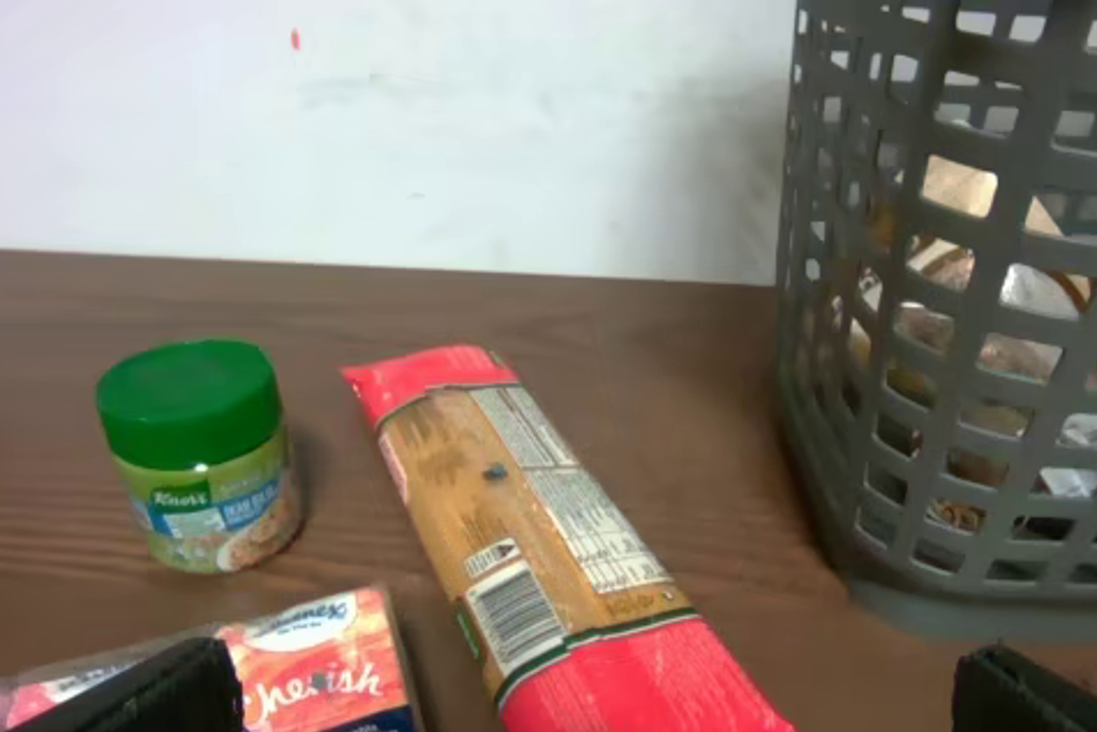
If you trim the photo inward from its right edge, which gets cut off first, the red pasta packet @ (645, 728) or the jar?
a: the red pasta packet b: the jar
a
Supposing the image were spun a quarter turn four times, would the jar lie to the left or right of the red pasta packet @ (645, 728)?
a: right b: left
b
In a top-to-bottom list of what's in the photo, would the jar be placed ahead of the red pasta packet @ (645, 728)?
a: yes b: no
a
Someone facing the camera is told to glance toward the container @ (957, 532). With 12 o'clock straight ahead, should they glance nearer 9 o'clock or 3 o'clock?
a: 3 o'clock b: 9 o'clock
b
